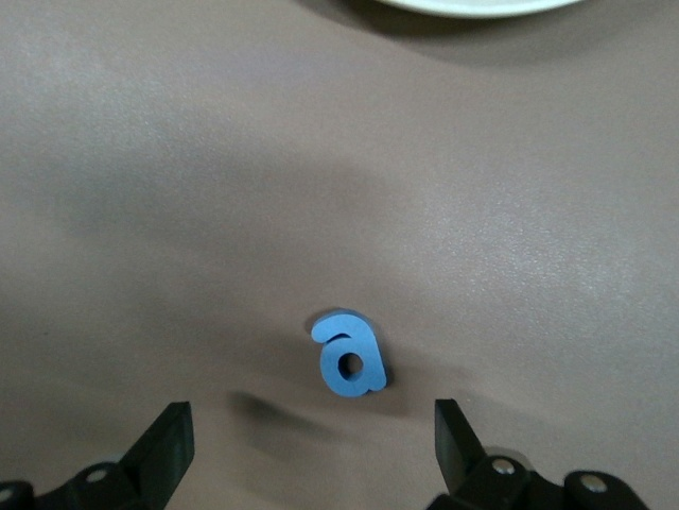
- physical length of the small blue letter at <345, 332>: 0.03 meters
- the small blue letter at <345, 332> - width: 0.02 meters
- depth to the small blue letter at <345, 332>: 0.16 meters
